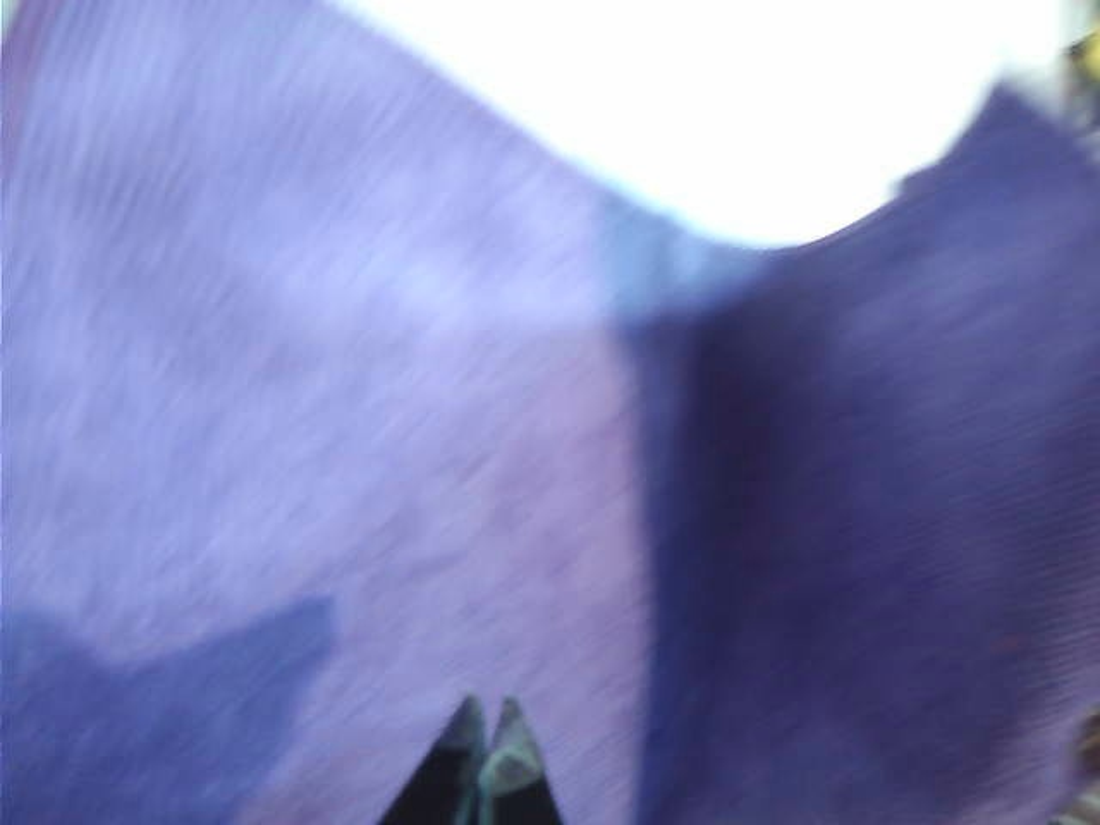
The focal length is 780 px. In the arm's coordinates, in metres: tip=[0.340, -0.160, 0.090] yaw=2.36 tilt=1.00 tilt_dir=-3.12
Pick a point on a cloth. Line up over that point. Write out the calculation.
Cloth: pixel (344, 428)
Where the gripper would land: (278, 670)
Offset right in the image: about 0.007 m
Offset up in the image: about 0.040 m
Image right, in the arm's axes = (cos(yaw), sin(yaw)) = (cos(2.36), sin(2.36)) = (-0.710, 0.704)
Image up, in the arm's axes = (-sin(yaw), cos(yaw)) = (-0.704, -0.710)
Move = offset right * image right + offset up * image up = 0.007 * (-0.710, 0.704) + 0.040 * (-0.704, -0.710) = (-0.033, -0.023) m
Target = tip + move = (0.340, -0.160) + (-0.033, -0.023) = (0.307, -0.183) m
Distance to move = sqrt((-0.033)^2 + (-0.023)^2) = 0.040 m
Lined up already (within 0.02 m)? 0.040 >= 0.02, so no
